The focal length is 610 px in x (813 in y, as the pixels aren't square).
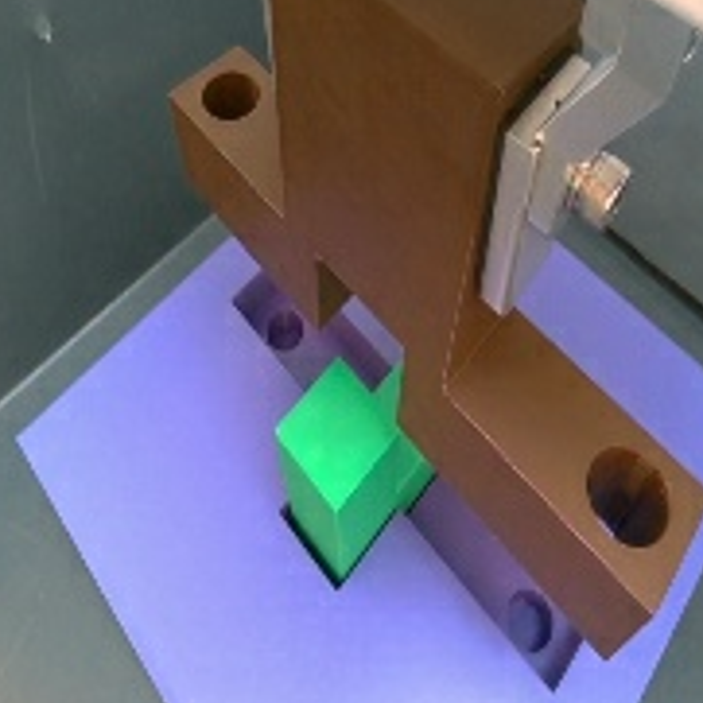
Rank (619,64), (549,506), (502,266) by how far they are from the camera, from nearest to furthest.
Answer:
(619,64), (502,266), (549,506)

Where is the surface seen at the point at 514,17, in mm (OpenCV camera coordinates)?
(29, -45, 105)

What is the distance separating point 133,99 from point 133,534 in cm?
17.7

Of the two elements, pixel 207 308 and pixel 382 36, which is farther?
pixel 207 308

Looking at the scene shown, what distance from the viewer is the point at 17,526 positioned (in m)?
0.301

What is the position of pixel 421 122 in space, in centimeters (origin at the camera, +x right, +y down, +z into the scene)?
(1.3, -3.3, 11.4)

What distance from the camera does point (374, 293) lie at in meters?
0.159

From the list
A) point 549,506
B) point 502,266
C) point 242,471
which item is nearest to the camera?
point 502,266

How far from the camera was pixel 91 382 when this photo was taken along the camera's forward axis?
10.65 inches

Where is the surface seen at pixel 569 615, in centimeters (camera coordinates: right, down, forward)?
(5.8, 5.2, 16.2)

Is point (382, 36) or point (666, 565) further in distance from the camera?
point (666, 565)

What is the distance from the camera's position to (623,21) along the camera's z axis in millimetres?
90

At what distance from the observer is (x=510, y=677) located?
8.72 inches

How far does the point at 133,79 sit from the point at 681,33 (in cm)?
29.5

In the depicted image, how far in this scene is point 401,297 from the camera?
0.491 feet

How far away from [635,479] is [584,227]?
244mm

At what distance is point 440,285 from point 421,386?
0.033 meters

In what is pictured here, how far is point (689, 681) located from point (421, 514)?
5.20 inches

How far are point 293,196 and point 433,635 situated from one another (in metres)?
0.134

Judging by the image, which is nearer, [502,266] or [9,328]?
[502,266]

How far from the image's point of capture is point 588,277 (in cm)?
29.0

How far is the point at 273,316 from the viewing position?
1.014 ft

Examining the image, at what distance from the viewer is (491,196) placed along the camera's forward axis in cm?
11.4
